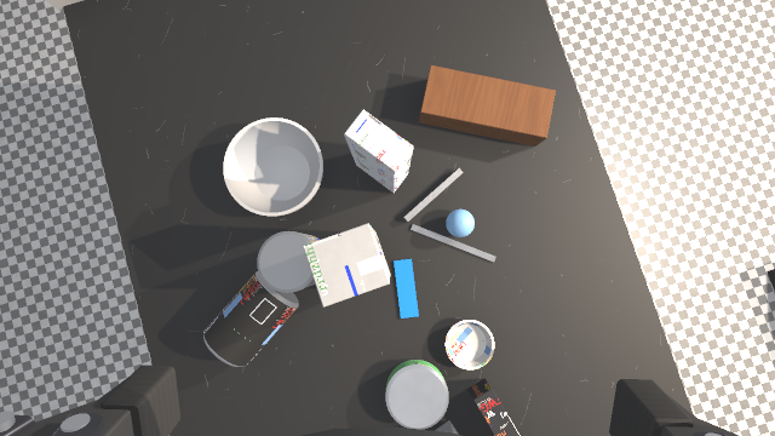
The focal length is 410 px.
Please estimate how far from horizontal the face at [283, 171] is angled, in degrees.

0

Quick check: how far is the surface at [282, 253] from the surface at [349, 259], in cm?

13

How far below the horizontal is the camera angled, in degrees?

85

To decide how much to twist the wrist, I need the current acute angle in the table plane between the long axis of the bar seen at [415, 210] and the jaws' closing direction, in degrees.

43

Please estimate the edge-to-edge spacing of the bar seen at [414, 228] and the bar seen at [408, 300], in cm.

4

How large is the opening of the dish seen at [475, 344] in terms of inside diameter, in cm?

6

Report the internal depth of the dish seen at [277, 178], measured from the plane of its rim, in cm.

5

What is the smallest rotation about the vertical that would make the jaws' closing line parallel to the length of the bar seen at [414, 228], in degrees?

20

